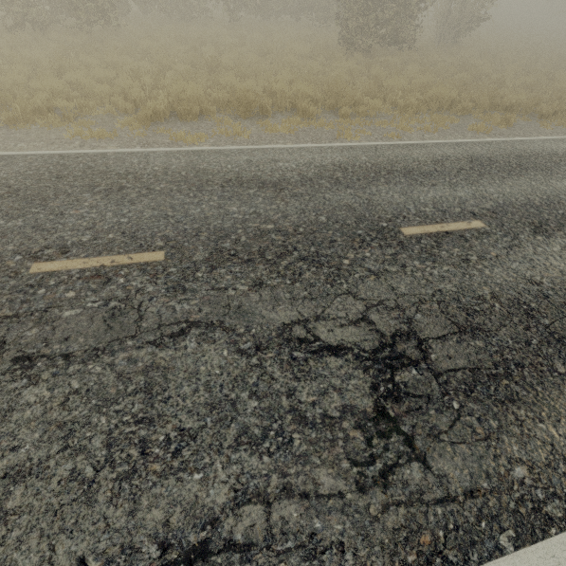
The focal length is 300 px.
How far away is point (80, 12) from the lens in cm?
1247

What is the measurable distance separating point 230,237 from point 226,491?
301cm

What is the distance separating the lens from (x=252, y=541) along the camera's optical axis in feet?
6.77

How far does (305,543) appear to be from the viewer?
2087 millimetres

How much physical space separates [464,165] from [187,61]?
1089cm

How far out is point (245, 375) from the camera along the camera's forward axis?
2.86 metres

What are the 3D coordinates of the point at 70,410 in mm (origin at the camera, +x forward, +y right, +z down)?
(2509, -1790, 1072)

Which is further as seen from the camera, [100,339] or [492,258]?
[492,258]

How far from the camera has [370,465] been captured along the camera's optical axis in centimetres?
245

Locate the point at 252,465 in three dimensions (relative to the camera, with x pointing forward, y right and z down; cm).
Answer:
(237, -24, 144)

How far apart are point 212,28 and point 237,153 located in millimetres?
15948

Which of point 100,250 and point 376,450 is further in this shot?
point 100,250

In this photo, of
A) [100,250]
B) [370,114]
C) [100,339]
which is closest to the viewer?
[100,339]

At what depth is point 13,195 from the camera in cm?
461

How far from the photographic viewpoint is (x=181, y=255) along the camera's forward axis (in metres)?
3.91

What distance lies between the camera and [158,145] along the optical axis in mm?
6806

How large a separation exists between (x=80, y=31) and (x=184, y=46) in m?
4.39

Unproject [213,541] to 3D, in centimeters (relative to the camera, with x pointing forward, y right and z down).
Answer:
(204, -48, 178)

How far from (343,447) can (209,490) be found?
3.65ft

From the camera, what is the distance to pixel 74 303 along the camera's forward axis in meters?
3.24

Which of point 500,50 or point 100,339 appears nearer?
point 100,339

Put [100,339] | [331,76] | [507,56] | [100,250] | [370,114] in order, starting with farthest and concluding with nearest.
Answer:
[507,56] > [331,76] > [370,114] > [100,250] > [100,339]

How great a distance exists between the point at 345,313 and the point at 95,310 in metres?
2.74
